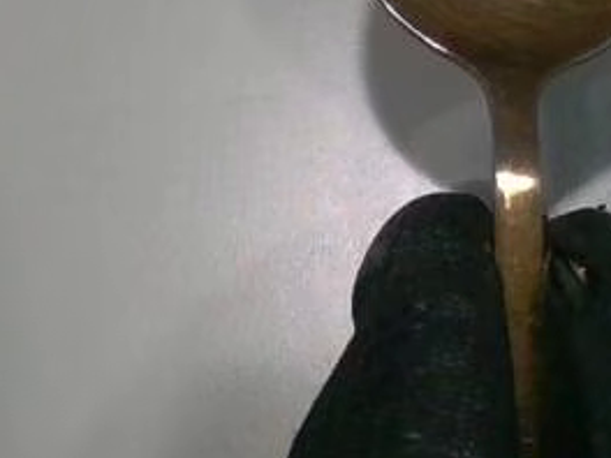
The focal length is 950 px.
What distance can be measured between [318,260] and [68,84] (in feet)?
0.14

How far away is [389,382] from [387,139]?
59 millimetres

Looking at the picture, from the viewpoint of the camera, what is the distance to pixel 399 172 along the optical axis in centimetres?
12.2

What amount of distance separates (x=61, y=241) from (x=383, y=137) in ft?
0.14

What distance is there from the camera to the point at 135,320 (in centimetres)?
12.4

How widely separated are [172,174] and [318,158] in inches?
0.76

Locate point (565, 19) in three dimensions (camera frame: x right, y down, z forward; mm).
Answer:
(28, -23, 100)

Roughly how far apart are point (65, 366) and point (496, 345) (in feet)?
0.22

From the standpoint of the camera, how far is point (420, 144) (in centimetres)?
12.3

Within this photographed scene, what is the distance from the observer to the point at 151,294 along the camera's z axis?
125 mm

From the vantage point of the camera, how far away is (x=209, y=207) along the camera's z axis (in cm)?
12.6

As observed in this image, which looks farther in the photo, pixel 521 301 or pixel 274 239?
pixel 274 239

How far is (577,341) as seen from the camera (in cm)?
7.2

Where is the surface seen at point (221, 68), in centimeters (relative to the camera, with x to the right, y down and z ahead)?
(-1.1, -2.2, 13.0)

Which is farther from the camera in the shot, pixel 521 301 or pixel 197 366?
pixel 197 366

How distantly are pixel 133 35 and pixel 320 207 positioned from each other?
3.6 centimetres

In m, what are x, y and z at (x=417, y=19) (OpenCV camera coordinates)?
(0.012, -0.023, 0.103)

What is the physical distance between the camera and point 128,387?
0.12 metres

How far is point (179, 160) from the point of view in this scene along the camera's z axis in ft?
0.42

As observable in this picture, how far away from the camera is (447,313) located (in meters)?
0.07
